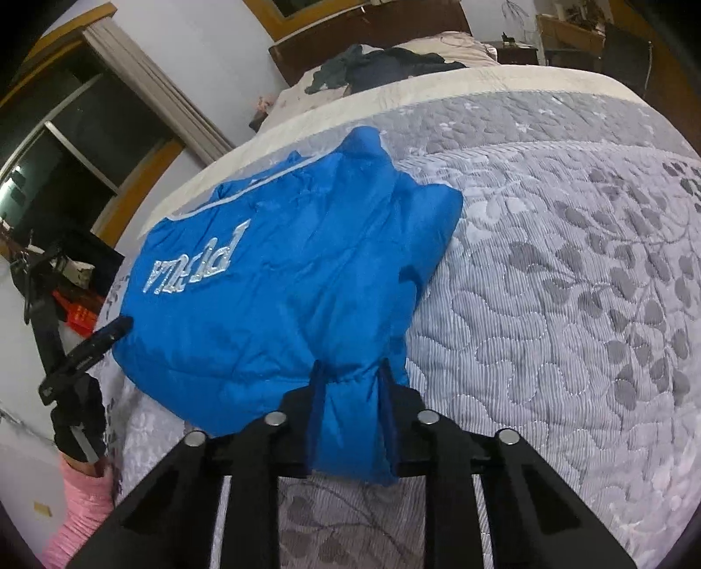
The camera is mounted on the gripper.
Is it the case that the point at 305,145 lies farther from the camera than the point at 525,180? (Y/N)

Y

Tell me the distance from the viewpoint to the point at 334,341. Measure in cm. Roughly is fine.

13 cm

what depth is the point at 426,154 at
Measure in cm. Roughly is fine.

23 cm

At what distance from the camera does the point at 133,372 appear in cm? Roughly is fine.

22 cm

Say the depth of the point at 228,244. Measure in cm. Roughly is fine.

20 cm

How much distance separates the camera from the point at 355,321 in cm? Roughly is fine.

13 cm

